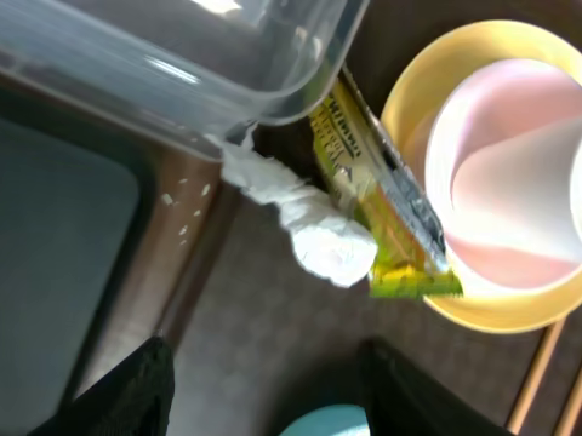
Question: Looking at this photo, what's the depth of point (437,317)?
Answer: Close to 25.1 centimetres.

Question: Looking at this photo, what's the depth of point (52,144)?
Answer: Close to 18.7 centimetres.

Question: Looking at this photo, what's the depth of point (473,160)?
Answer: Close to 23.2 centimetres.

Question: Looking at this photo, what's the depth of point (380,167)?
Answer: Close to 18.2 centimetres.

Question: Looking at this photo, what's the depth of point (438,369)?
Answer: Close to 25.2 centimetres.

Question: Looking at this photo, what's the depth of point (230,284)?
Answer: Close to 21.4 centimetres.

